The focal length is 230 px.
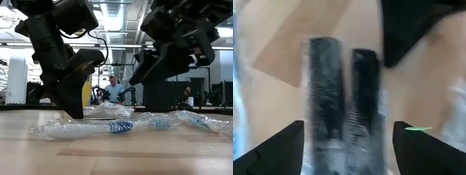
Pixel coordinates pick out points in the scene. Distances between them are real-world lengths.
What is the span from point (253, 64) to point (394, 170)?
0.145m

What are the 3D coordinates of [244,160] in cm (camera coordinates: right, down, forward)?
(-3.0, 2.1, 6.4)

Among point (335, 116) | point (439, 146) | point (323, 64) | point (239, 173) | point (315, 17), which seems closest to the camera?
point (239, 173)

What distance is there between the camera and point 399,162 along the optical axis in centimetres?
10.0

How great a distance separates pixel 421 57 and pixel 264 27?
156mm

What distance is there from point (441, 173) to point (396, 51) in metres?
0.144

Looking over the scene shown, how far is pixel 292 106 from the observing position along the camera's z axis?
18.5 cm

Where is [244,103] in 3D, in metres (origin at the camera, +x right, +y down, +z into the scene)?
(-0.084, 0.013, 0.178)

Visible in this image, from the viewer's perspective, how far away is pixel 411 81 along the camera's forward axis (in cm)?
22.0

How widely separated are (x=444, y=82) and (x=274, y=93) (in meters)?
0.156

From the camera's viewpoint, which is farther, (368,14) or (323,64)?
(368,14)

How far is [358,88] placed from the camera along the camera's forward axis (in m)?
0.205

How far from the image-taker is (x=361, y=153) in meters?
0.178

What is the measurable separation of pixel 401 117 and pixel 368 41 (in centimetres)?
8.2

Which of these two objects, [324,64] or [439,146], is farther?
[324,64]

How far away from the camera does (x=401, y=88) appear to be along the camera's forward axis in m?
0.215

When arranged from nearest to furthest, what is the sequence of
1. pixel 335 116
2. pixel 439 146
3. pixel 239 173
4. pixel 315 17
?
pixel 239 173, pixel 439 146, pixel 335 116, pixel 315 17

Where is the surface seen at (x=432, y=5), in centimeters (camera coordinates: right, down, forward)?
(5.5, -5.5, 16.2)

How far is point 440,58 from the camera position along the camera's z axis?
240 millimetres

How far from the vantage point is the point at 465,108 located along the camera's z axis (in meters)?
0.201

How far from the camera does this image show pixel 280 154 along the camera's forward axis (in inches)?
2.72

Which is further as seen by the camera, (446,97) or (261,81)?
(446,97)

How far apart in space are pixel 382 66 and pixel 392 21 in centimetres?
4.6
